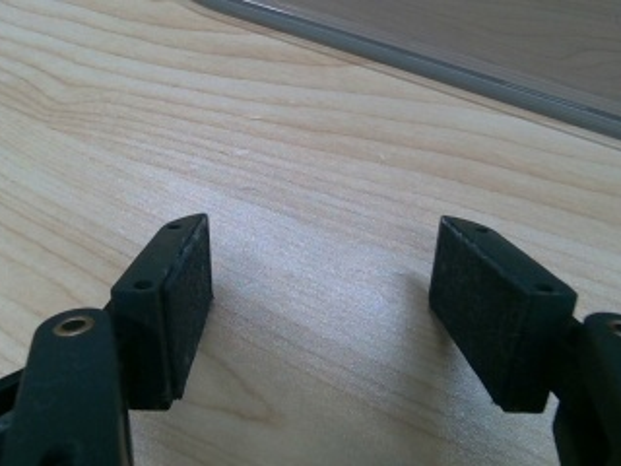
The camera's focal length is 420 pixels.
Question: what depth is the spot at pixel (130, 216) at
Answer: Seen from the camera, the spot at pixel (130, 216) lies at a depth of 12 cm.

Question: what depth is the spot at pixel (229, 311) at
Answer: Seen from the camera, the spot at pixel (229, 311) lies at a depth of 10 cm.

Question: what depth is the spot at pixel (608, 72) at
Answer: Seen from the camera, the spot at pixel (608, 72) lies at a depth of 15 cm.

